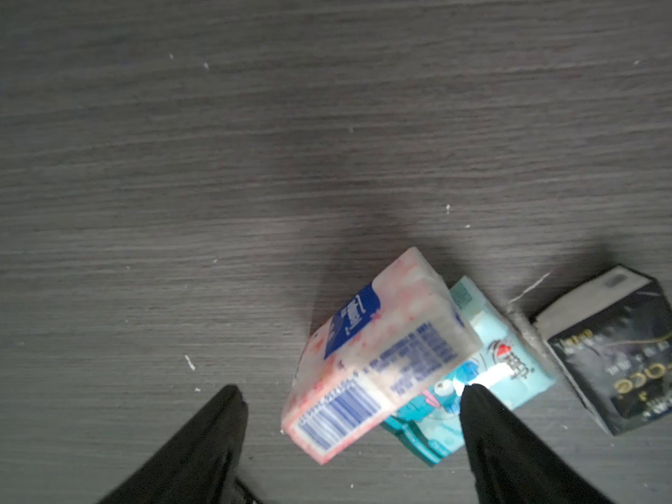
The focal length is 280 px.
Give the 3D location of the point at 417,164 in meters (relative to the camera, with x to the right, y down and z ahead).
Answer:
(0.036, -0.037, 0.122)

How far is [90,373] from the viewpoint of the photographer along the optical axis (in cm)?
17.3

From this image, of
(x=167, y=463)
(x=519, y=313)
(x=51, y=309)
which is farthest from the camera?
(x=51, y=309)

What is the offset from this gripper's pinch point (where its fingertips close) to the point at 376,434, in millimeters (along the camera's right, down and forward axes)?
(20, 53, 71)

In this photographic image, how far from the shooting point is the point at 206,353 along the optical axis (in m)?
0.162

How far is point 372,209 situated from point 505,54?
78mm

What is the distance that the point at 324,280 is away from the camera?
14.2 centimetres

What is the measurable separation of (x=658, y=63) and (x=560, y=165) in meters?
0.047

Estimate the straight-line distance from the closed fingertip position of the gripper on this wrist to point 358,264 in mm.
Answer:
59

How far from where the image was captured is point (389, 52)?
11.1cm

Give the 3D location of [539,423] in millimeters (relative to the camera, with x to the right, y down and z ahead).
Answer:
(114, 90, 156)

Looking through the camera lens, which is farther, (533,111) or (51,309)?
(51,309)

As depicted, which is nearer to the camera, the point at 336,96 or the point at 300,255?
the point at 336,96

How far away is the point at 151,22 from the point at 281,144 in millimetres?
68

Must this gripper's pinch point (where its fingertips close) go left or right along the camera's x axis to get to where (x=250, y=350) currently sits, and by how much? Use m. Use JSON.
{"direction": "left", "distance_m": 0.050}

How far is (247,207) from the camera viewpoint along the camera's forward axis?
135 millimetres

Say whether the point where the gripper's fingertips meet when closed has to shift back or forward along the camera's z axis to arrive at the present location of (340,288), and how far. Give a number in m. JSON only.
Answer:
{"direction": "forward", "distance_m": 0.046}

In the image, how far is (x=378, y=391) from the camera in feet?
0.319

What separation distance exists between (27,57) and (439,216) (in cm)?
19.2

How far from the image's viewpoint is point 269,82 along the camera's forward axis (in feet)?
0.388

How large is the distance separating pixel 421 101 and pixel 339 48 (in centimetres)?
3.9

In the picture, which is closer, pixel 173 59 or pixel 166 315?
pixel 173 59

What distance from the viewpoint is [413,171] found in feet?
0.403

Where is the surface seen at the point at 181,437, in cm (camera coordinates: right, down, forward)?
(-3.9, 4.4, 7.5)

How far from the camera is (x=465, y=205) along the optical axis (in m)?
0.125

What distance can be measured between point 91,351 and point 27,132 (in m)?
0.111

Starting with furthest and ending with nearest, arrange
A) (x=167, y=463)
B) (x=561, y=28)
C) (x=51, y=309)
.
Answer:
(x=51, y=309)
(x=561, y=28)
(x=167, y=463)
